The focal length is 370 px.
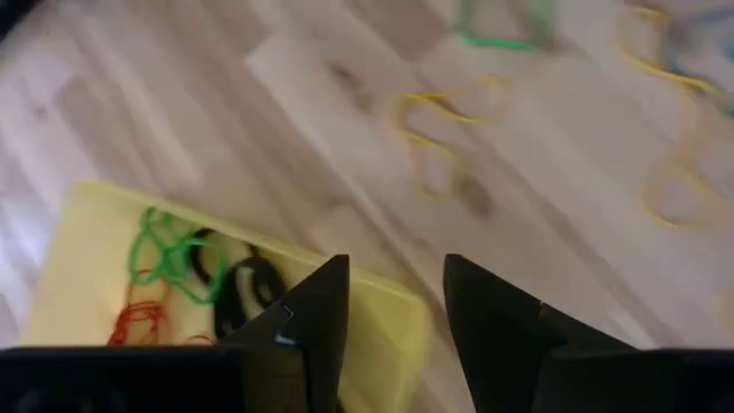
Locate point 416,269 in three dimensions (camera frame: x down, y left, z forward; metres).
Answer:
(0.041, -0.033, 0.261)

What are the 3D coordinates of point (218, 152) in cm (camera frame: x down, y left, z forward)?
(-4.7, 12.2, 29.8)

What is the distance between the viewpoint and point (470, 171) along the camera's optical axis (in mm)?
256

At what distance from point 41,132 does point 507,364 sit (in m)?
0.436

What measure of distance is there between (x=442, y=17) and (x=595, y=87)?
0.377ft

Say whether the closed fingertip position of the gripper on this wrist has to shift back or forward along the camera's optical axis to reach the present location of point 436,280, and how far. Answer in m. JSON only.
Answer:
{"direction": "forward", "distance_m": 0.148}

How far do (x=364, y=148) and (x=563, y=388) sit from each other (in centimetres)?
23.3

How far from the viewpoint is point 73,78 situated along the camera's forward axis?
0.334 m

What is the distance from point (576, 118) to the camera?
0.244 m

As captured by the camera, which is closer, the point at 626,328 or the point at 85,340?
the point at 626,328

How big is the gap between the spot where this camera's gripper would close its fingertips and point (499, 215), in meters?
0.162

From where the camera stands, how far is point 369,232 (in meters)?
0.269

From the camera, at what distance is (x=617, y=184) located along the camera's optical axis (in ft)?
0.779

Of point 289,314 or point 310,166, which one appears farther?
point 310,166

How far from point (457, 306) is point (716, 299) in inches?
9.11

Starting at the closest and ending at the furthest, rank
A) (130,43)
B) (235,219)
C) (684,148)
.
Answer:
(684,148) → (235,219) → (130,43)

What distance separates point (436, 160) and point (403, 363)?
144 mm

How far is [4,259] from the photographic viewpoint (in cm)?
34.0

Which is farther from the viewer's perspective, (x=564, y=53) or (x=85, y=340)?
(x=85, y=340)

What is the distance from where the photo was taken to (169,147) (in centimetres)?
30.8

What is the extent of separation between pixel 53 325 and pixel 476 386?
0.388 metres

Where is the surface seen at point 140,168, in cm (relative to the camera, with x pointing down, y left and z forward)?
(-3.5, 19.4, 31.3)

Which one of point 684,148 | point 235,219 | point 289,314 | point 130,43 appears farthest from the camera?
point 130,43

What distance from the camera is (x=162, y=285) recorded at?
299mm

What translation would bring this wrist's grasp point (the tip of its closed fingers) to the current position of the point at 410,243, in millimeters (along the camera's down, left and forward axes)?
(5, -18, 153)

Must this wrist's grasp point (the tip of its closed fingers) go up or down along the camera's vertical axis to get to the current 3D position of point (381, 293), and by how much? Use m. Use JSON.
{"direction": "down", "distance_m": 0.040}

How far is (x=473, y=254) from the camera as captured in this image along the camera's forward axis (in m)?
0.254
